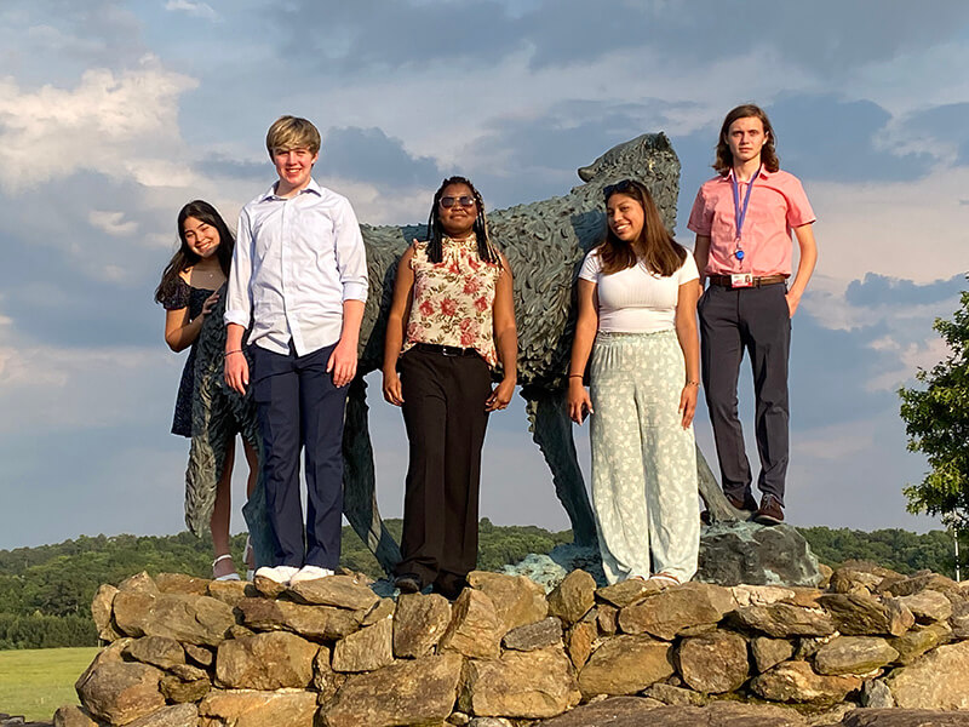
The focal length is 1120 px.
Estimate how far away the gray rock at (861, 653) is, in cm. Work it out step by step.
Opposite edges: (813, 655), (898, 655)
True size ≈ 39.2 cm
Size in pixels = 898 - 813 = 85 px
Depth = focal length × true size / size in pixels = 1120 × 39.2 / 85 = 516.5 cm
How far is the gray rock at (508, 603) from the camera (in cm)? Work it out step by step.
Opposite edges: (472, 587), (540, 587)
True size ≈ 32.6 cm
Size in pixels = 540 - 472 = 68 px
Depth = focal length × true size / size in pixels = 1120 × 32.6 / 68 = 536.9 cm
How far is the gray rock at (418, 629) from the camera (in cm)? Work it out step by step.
Opposite edges: (418, 594), (418, 658)
True size ≈ 29.2 cm
Size in pixels = 658 - 594 = 64 px
Depth = focal length × true size / size in pixels = 1120 × 29.2 / 64 = 511.0 cm
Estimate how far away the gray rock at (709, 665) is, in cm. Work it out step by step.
Opposite edges: (677, 662), (749, 662)
True size ≈ 33.3 cm
Size in pixels = 749 - 677 = 72 px
Depth = focal length × true size / size in pixels = 1120 × 33.3 / 72 = 518.0 cm
